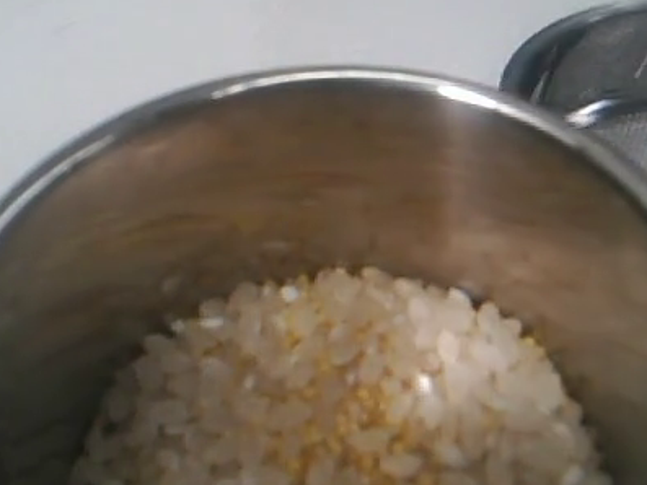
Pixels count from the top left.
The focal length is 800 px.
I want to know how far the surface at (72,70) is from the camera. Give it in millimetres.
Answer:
348
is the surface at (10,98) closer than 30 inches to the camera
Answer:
yes
